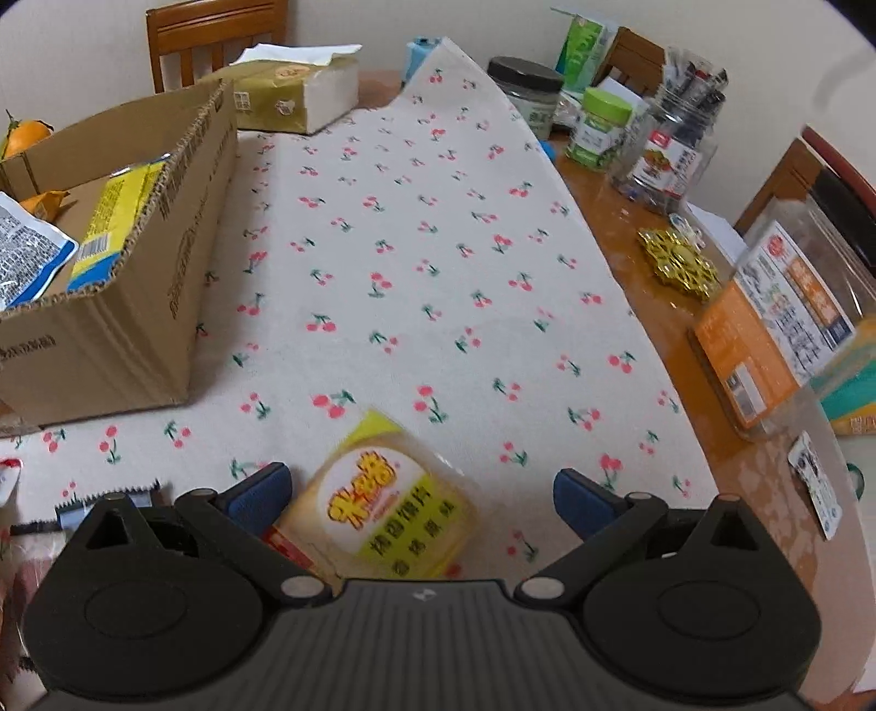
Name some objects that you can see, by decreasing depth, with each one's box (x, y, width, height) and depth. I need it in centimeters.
- green lid jar: [567, 88, 66, 83], 30.2 cm
- clear plastic jar: [487, 56, 77, 84], 27.9 cm
- cardboard box: [205, 44, 154, 91], 26.4 cm
- clear plastic jar: [609, 86, 108, 129], 26.0 cm
- yellow snack packet: [264, 411, 213, 181], 13.2 cm

